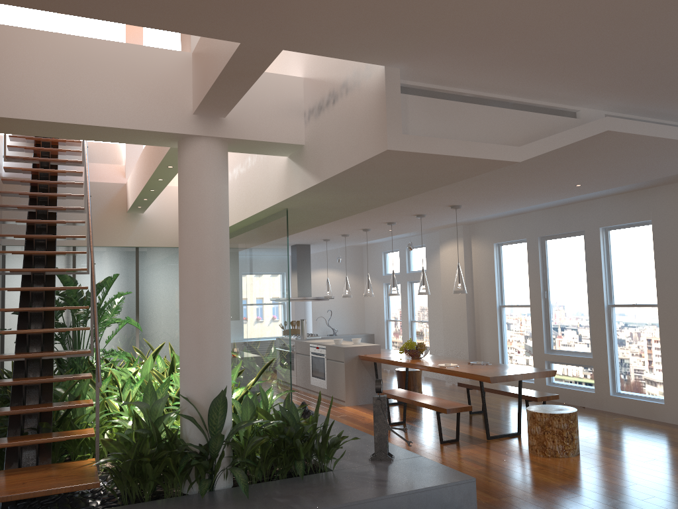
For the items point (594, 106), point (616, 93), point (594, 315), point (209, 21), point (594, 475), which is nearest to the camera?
point (209, 21)

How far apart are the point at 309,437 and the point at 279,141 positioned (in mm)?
1963

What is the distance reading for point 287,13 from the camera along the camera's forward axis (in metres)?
2.45

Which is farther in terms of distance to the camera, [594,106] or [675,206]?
[675,206]

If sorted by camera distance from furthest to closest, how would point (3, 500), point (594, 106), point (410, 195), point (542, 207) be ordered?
point (542, 207), point (410, 195), point (594, 106), point (3, 500)

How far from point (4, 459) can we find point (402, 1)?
3713 millimetres

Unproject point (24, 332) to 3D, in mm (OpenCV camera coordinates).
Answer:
(-2356, 582, 4394)

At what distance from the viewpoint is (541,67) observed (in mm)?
3127

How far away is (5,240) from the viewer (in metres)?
6.99

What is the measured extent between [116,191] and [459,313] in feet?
19.0

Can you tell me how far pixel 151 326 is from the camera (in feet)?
25.3

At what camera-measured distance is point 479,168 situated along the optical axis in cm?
352

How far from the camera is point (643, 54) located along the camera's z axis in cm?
298

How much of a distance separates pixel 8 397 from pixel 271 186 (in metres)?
3.24

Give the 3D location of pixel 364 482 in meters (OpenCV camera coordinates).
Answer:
(0.16, 1.42, 3.65)

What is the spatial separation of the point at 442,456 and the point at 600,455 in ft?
4.74

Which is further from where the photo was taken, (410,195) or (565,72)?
(410,195)

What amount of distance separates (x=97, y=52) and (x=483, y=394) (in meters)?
4.78

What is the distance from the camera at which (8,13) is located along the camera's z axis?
27.8 ft

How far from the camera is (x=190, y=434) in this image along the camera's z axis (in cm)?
363

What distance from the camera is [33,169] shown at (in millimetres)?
6297

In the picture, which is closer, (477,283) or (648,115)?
(648,115)

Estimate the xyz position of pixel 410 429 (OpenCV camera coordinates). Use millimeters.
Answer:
(823, 2006, 6725)
